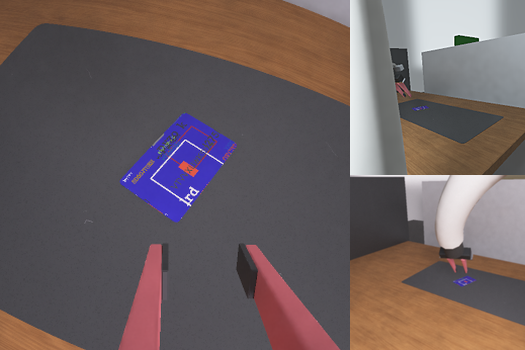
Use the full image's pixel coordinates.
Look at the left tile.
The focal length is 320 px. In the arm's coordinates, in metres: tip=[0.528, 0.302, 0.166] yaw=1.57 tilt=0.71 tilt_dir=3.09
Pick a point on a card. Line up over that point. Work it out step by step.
Card: at (178, 166)
Where the gripper would land if lowered vertically: (184, 288)
Offset right in the image ~ -0.004 m
Offset up in the image ~ 0.092 m
Image right, in the arm's axes = (cos(yaw), sin(yaw)) = (cos(1.57), sin(1.57)) = (0.001, 1.000)
Image up, in the arm's axes = (-sin(yaw), cos(yaw)) = (-1.000, 0.001)
Move = offset right * image right + offset up * image up = -0.004 * (0.001, 1.000) + 0.092 * (-1.000, 0.001) = (-0.092, -0.004) m
New position = tip + move = (0.528, 0.302) + (-0.092, -0.004) = (0.436, 0.298) m
Length of the move = sqrt((-0.092)**2 + (-0.004)**2) = 0.092 m
Lined up before the move (within 0.02 m)? 0.092 >= 0.02, so no
